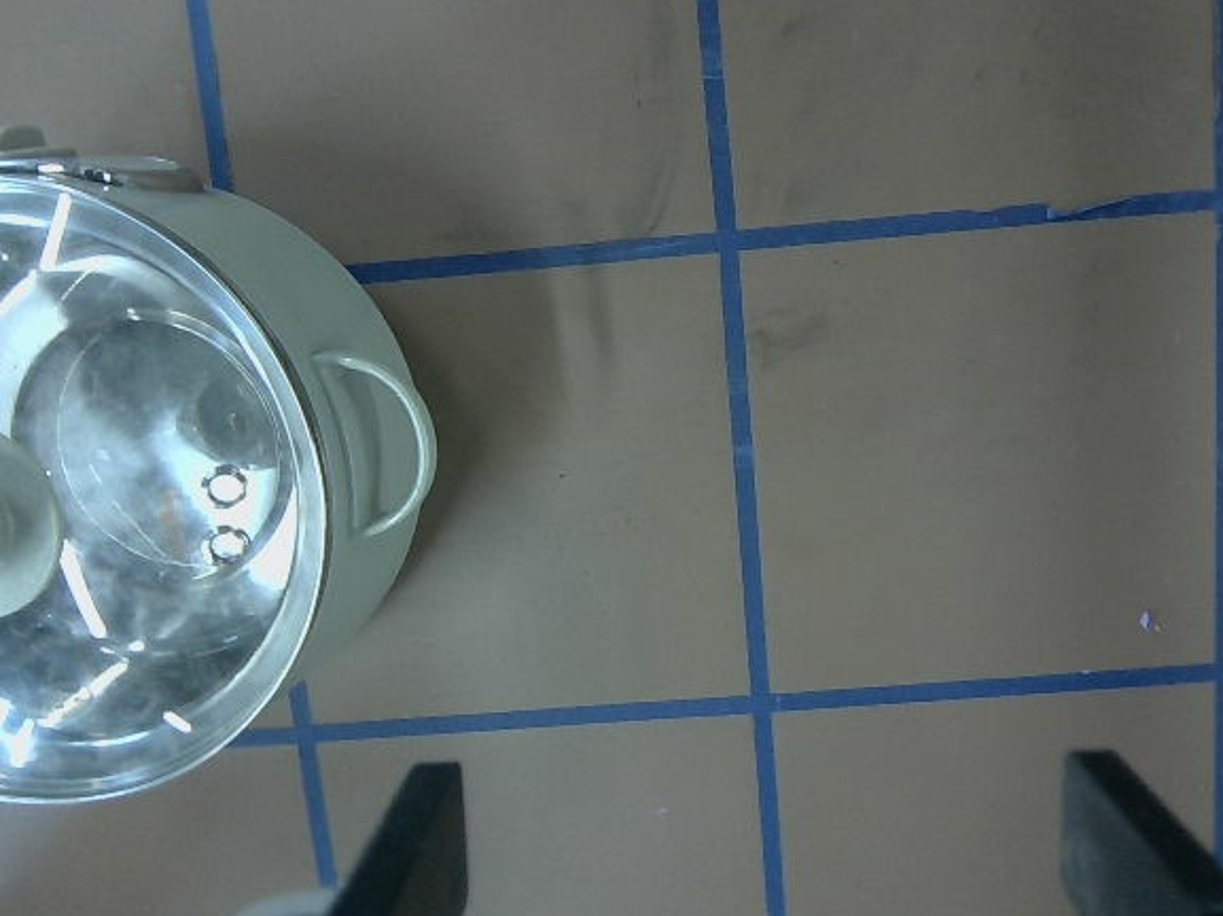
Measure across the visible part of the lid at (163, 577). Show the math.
Physical size ≈ 21.7 cm
Endpoints: (163, 232), (163, 779)
Size in the image = 779 − 232 = 547 px
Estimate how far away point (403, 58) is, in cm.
46.4
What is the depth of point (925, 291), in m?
0.47
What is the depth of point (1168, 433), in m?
0.48
